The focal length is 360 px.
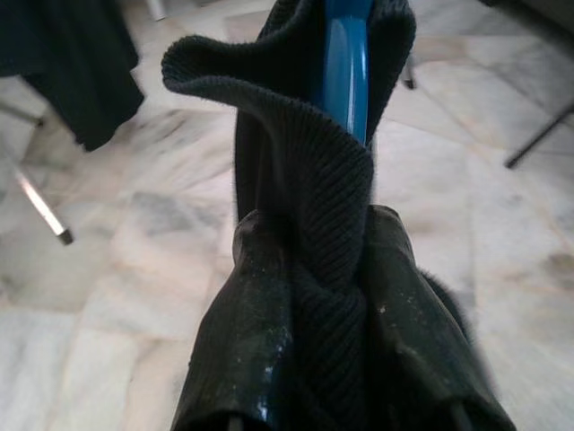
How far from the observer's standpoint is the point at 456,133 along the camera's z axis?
100.2 cm

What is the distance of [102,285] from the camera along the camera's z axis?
80.2cm

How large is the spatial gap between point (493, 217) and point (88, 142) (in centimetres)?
100.2

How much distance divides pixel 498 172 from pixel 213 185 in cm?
74.5

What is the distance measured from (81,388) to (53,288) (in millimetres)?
238

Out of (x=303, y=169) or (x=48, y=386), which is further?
(x=48, y=386)

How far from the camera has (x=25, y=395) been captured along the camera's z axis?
0.693 metres

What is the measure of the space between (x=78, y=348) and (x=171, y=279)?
22.8 centimetres

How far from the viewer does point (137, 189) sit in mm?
924

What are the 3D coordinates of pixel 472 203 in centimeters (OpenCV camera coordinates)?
(46.2, -3.4, 89.5)

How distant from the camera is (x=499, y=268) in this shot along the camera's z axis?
81.9 cm

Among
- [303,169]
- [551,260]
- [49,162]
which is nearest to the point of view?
[303,169]

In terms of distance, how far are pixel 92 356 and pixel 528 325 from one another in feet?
3.002

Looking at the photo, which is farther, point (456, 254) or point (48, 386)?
point (456, 254)

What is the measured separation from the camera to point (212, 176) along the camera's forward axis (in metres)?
0.940

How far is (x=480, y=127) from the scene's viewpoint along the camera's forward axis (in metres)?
1.011

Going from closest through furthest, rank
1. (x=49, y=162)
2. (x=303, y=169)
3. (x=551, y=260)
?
(x=303, y=169), (x=551, y=260), (x=49, y=162)

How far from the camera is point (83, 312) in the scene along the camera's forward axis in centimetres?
77.5

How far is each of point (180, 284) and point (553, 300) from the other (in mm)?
827

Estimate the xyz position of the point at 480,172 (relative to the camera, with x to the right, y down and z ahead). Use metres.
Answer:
(0.504, -0.116, 0.936)

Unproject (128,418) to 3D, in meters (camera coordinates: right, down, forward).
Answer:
(-0.297, 0.376, 0.663)

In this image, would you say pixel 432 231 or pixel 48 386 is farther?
pixel 432 231

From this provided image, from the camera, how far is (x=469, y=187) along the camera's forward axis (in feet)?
3.004
